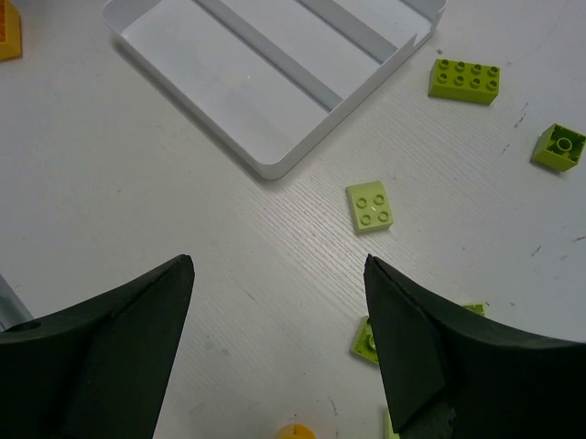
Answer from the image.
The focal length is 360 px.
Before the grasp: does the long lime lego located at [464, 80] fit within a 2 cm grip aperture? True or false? False
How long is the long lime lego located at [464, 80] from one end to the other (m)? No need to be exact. Probably 0.07 m.
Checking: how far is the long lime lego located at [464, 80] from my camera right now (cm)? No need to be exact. Roughly 35 cm.
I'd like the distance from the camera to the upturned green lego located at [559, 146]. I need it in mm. 328 mm.
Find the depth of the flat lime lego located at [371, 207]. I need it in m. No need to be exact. The camera is 0.32 m from the flat lime lego located at [371, 207].
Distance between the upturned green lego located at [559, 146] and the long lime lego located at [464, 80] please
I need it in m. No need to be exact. The distance is about 0.11 m.
